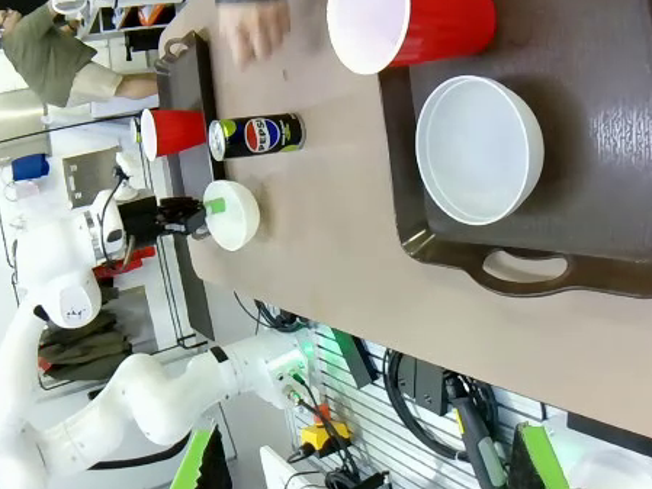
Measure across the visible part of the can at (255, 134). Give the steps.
True size ≈ 4.8 cm
Edges: (253, 116), (258, 154)
Size in pixels = sqrt((258 - 253)^2 + (154 - 116)^2) = 38 px
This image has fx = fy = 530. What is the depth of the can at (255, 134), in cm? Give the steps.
Depth = focal length * true size / size in pixels = 530 * 4.8 / 38 = 66.9 cm
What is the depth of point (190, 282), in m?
4.519
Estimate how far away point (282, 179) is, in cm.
74.2
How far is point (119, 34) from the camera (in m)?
3.095
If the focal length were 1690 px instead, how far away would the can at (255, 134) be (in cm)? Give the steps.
Depth = focal length * true size / size in pixels = 1690 * 4.8 / 38 = 213.5 cm
